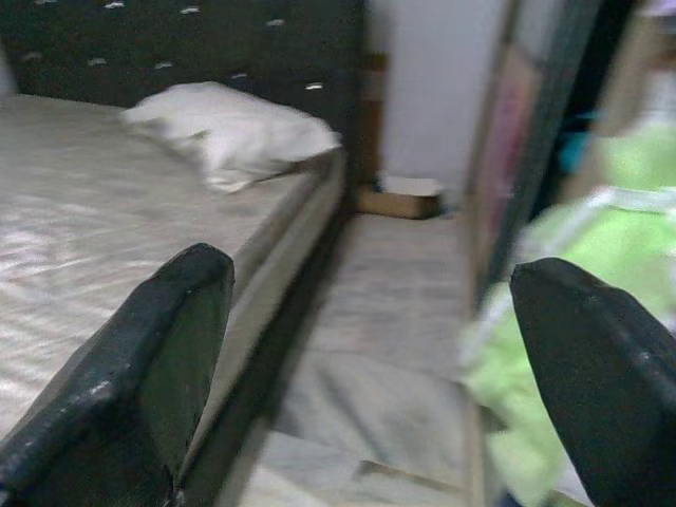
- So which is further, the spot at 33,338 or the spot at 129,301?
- The more distant is the spot at 33,338.
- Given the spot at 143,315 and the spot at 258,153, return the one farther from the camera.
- The spot at 258,153 is deeper.
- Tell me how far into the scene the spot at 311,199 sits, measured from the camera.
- It's roughly 113.3 centimetres from the lens.
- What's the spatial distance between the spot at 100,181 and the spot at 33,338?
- Around 54.2 centimetres.
